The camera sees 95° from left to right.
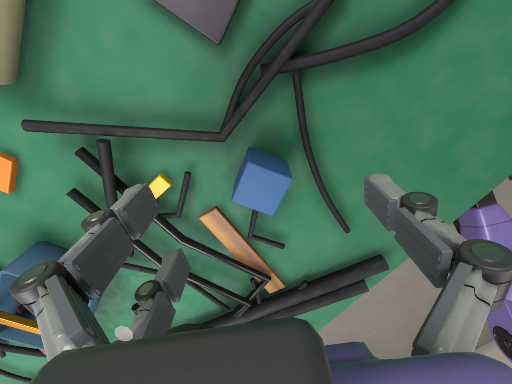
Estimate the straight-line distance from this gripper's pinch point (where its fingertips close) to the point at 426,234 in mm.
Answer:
88

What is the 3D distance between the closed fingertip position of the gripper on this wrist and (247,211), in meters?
0.162

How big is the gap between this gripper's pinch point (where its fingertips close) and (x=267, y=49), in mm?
153

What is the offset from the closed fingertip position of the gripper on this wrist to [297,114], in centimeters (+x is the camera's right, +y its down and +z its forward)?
(3.8, -9.3, 9.0)

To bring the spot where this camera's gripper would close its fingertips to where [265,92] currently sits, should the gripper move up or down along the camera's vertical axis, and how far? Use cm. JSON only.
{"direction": "up", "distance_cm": 11.6}

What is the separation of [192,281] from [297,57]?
0.311 meters

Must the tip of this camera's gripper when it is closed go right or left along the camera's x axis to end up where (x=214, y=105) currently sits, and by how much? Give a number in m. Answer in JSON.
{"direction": "left", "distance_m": 0.049}

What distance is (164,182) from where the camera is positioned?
282mm

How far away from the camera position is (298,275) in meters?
0.372

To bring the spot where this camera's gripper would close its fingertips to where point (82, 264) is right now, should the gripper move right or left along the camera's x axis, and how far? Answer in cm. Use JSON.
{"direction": "left", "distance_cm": 7.1}

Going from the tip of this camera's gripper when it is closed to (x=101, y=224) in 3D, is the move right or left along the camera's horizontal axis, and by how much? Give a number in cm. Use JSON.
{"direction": "left", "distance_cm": 7.8}

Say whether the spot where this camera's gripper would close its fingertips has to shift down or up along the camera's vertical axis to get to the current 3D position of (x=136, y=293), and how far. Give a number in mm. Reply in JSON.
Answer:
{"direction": "down", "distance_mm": 48}

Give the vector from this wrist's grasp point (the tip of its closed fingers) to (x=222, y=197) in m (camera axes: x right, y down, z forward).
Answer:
(-0.048, -0.005, 0.150)

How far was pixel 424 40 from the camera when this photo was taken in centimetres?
22.3

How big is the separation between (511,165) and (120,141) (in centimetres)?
46.5

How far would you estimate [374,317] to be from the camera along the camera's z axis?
1.632 meters

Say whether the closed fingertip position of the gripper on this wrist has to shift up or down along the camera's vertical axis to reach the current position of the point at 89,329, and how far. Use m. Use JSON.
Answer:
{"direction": "down", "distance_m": 0.024}

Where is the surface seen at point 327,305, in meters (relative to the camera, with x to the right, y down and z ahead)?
(0.124, 0.198, 0.408)

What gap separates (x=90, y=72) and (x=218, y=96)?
128mm

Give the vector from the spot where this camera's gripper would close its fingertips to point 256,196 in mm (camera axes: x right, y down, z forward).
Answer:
(-4, -8, 92)
